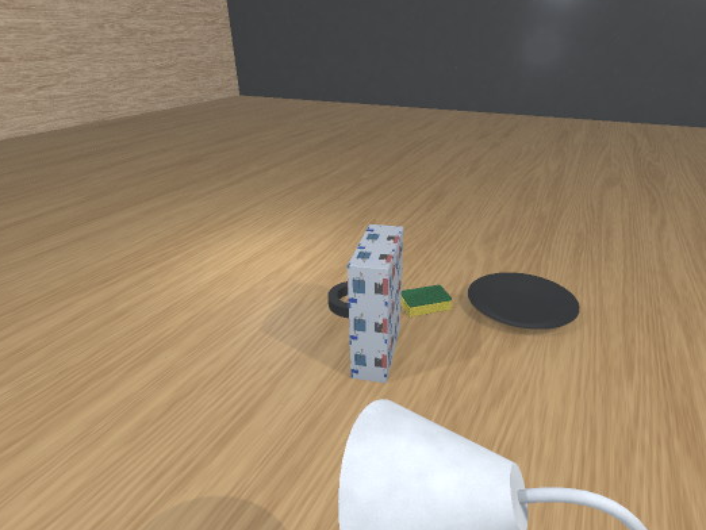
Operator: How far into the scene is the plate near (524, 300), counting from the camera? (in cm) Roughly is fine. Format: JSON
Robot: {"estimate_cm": 95}
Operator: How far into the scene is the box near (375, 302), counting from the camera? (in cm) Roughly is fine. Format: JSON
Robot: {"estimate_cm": 67}
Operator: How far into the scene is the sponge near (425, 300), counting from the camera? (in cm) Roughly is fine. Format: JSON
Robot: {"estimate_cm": 91}
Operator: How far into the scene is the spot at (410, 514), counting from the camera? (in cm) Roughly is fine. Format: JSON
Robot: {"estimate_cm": 26}
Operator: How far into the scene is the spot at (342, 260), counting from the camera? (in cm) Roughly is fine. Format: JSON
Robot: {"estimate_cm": 115}
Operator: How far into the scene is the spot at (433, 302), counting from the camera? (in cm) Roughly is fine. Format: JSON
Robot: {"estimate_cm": 91}
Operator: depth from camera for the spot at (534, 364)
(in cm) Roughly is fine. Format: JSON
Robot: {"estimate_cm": 77}
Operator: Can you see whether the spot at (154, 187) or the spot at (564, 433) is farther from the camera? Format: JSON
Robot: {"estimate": "spot at (154, 187)"}
